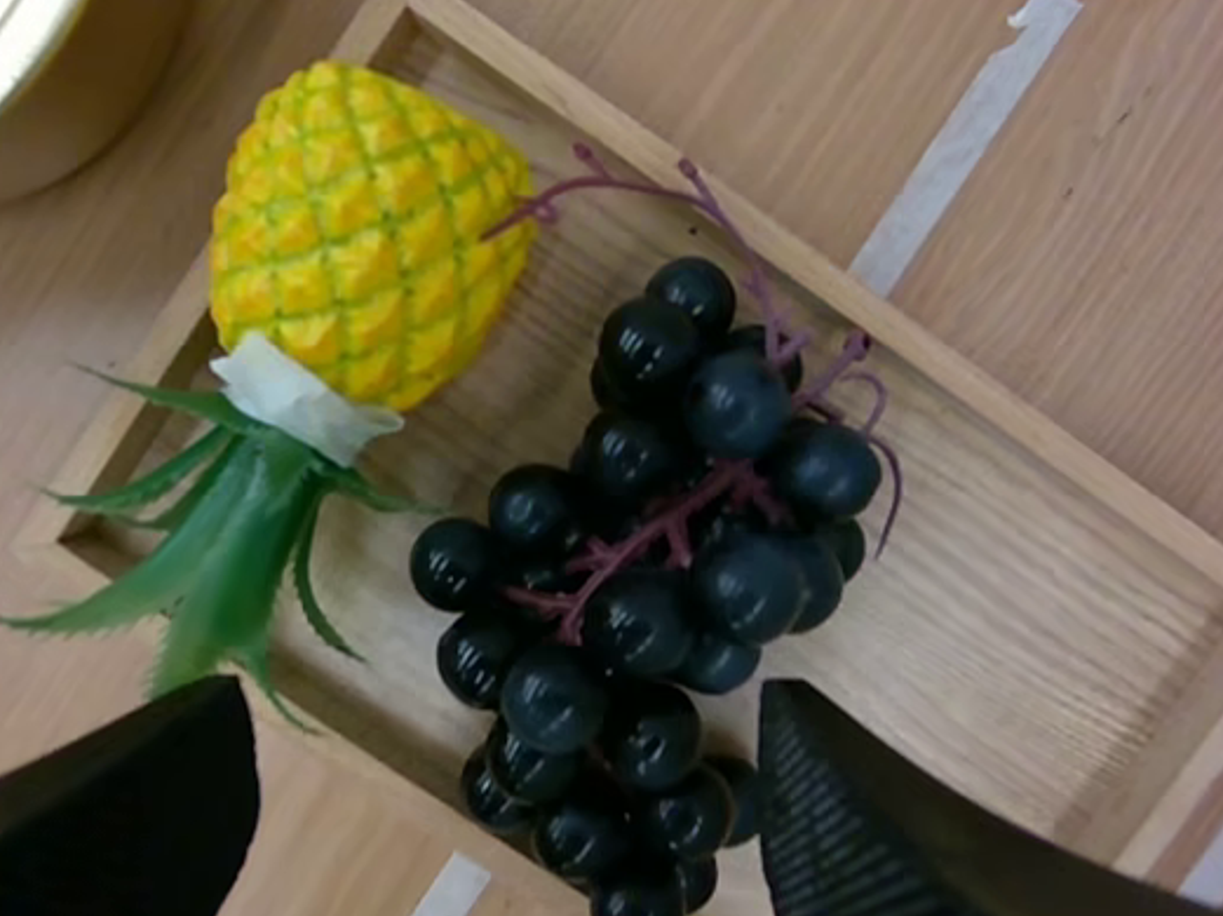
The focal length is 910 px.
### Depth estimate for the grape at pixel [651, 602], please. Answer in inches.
Roughly 6.8 inches.

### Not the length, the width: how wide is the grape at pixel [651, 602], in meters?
Roughly 0.020 meters.

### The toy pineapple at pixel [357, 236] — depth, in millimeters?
Roughly 160 millimeters.

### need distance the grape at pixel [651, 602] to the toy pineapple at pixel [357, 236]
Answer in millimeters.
Roughly 85 millimeters.

